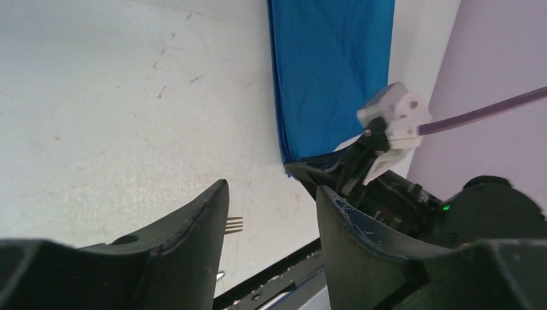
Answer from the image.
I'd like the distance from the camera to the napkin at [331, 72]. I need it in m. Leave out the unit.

0.365

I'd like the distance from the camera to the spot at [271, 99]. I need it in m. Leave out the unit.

0.305

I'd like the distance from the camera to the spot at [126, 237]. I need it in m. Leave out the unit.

0.079

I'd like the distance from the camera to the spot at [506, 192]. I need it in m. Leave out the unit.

0.172

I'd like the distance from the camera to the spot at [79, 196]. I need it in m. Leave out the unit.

0.194

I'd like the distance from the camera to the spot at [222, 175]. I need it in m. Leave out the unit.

0.288

